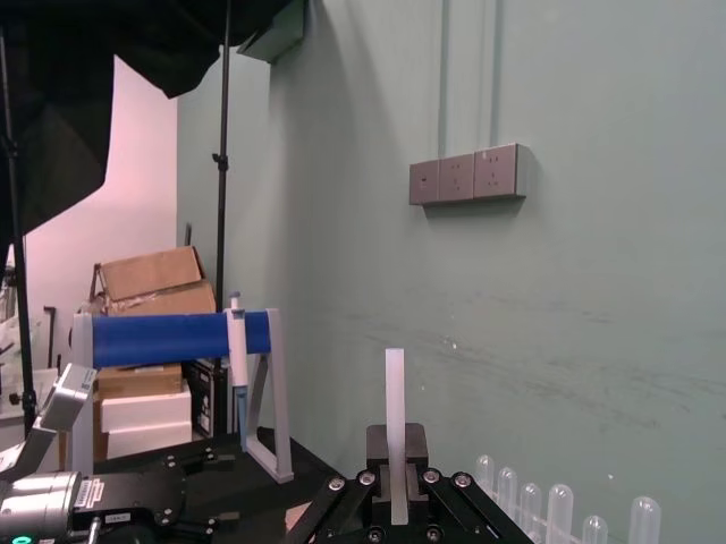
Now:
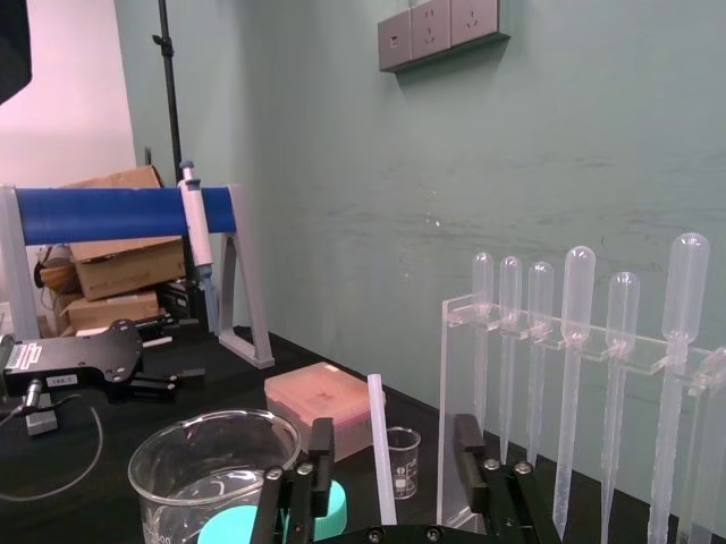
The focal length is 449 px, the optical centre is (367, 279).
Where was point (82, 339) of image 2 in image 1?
[136, 476]
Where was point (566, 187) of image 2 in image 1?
[573, 336]
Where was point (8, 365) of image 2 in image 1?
[77, 503]
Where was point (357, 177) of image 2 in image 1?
[383, 290]
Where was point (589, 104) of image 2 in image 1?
[594, 267]
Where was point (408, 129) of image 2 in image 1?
[432, 257]
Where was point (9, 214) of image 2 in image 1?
[84, 341]
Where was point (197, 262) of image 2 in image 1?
[235, 383]
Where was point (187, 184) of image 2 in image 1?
[233, 312]
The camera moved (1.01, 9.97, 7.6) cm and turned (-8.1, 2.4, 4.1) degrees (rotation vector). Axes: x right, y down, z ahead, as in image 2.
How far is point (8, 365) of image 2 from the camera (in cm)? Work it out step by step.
Same point in image 1: (77, 503)
Lens distortion: small
Without the rotation = (77, 503) rotated by (8.1, -2.4, -4.1) degrees = (83, 453)
Parallax in y = 453 - 365 = 88 px
Pixels from centre = 453 - 279 = 174 px
Depth = (focal length × move down - pixels from centre × move ahead) / parallax = (449 × 9.97 - 174 × 7.6) / 88 = (4476.53 - 1322.4) / 88 = 3154.13 / 88 = 35.8 cm
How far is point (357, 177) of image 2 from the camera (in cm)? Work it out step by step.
Same point in image 1: (383, 290)
Lens distortion: small
Without the rotation = (383, 290) rotated by (8.1, -2.4, -4.1) degrees = (363, 226)
Parallax in y = 226 - 177 = 49 px
Pixels from centre = 226 - 279 = -53 px
Depth = (focal length × move down - pixels from centre × move ahead) / parallax = (449 × 9.97 - (-53) × 7.6) / 49 = (4476.53 - (-402.8)) / 49 = 4879.33 / 49 = 99.6 cm
